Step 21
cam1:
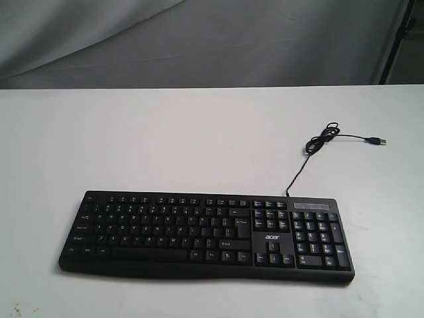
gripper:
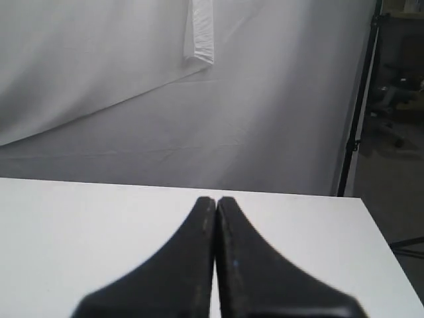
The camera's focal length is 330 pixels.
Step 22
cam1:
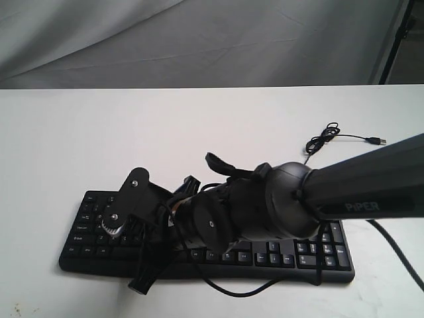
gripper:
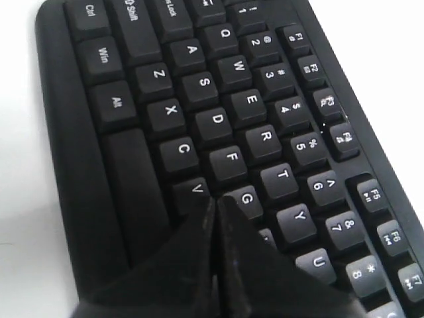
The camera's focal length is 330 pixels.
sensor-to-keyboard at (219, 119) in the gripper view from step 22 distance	147 mm.
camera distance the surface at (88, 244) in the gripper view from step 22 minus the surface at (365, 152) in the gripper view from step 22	-30 mm.
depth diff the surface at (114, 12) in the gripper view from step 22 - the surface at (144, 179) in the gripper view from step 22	24 mm.
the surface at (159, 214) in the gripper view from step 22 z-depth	130 mm.
